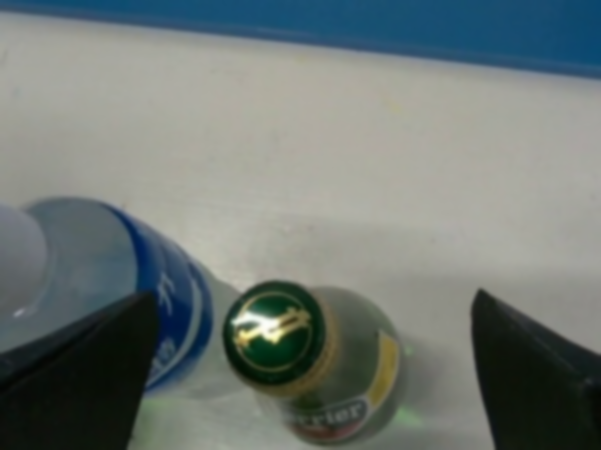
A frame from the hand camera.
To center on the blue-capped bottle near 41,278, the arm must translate left.
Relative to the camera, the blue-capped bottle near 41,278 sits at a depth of 140 millimetres.
